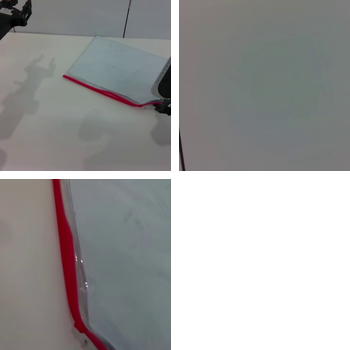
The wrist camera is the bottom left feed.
- Find the depth of the bag at (x=137, y=257). Measure in millimeters.
- 266mm
- Determine whether the zipper at (x=66, y=250) is located at a distance greater than 500mm from the camera.
- no
- What is the depth value of the spot at (x=78, y=312) (millimeters)?
- 207mm
